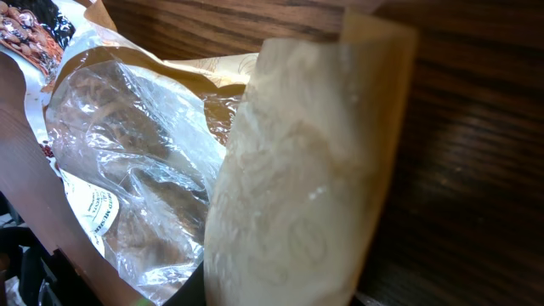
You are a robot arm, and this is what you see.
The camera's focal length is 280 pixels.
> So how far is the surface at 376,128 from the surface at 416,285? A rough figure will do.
The estimated distance from the surface at 416,285 to the surface at 376,128 is 4 cm.
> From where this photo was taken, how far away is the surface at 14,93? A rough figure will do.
The range from the camera to the surface at 14,93 is 25 cm.
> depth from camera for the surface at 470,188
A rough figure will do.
From the viewpoint of this photo, the surface at 470,188 is 6 cm away.
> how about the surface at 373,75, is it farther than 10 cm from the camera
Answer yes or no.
No.
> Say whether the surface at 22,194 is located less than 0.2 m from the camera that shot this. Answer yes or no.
No.
